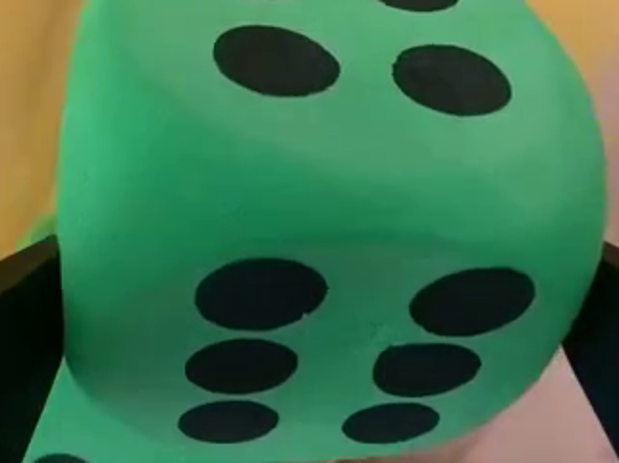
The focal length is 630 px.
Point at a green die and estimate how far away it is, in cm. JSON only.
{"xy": [326, 182], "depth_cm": 7.4}
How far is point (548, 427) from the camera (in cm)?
25.3
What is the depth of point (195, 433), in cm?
9.7
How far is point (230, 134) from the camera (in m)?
0.08
